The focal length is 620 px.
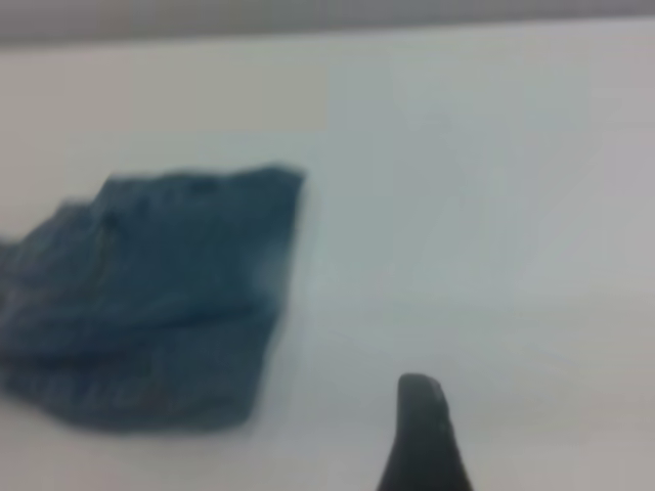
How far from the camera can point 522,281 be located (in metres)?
0.483

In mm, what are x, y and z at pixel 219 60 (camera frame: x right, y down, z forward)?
(-112, -209, 683)

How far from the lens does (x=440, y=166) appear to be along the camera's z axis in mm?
559

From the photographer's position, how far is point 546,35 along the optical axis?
645mm

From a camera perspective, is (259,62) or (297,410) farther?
(259,62)

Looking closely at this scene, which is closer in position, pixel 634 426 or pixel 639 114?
pixel 634 426

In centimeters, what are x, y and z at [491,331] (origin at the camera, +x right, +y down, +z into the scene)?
(12.5, 6.0, 46.2)

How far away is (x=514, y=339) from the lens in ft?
1.494

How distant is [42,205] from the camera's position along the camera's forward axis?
59.0 cm

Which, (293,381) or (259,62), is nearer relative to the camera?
(293,381)

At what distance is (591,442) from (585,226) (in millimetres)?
178

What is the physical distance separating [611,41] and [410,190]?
0.277m

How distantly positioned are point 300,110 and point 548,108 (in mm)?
235

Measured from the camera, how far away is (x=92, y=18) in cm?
78.4

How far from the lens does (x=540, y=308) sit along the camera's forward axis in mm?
468

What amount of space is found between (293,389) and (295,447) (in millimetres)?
42

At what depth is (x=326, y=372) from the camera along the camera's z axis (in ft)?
1.498

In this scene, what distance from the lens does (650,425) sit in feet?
1.329

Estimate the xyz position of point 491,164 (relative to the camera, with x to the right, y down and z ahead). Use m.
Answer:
(0.150, -0.077, 0.554)

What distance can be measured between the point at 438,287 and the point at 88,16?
22.84 inches

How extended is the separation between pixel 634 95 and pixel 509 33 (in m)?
0.146
